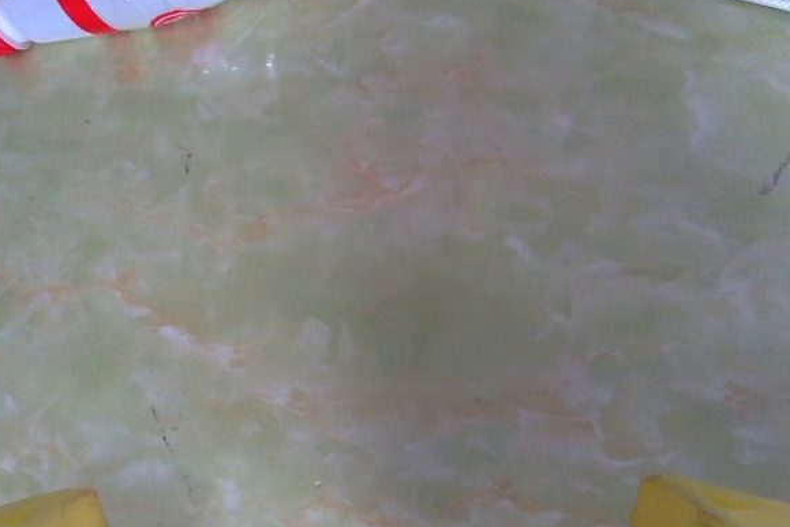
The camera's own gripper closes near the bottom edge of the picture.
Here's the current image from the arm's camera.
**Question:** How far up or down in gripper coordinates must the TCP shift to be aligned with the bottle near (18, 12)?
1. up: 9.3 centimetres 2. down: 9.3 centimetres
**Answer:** 1

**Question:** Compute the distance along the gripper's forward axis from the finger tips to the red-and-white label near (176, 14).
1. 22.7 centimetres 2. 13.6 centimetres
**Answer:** 1

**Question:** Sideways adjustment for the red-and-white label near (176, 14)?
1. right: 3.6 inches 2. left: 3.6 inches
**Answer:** 2

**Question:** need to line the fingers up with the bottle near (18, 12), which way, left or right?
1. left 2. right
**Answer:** 1

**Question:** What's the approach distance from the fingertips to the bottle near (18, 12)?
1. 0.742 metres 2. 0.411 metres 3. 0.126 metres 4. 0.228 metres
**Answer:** 4

